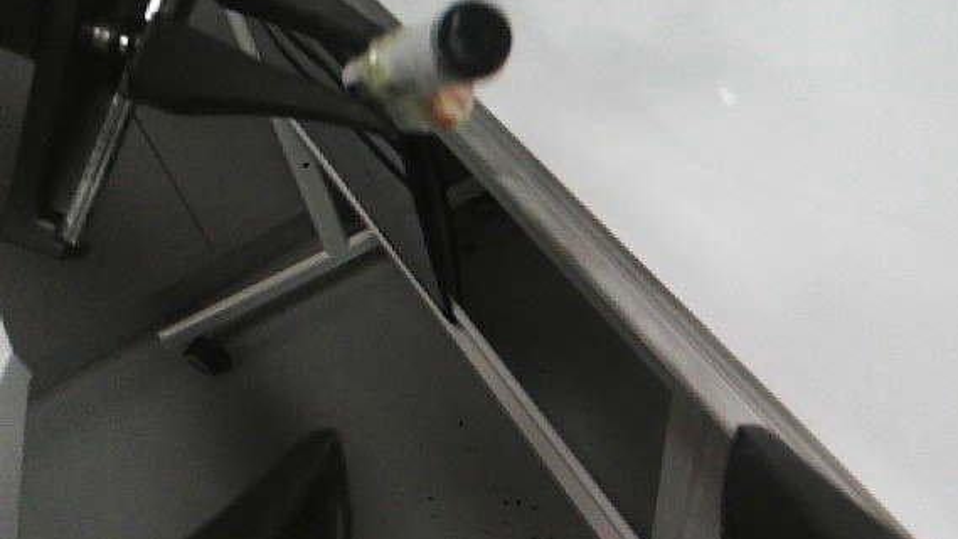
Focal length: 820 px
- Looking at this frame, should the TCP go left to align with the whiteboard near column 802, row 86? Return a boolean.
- False
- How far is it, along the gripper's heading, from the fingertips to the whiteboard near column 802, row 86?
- 0.161m
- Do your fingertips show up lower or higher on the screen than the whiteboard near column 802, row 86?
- Lower
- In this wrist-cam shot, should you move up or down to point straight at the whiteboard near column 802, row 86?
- Up
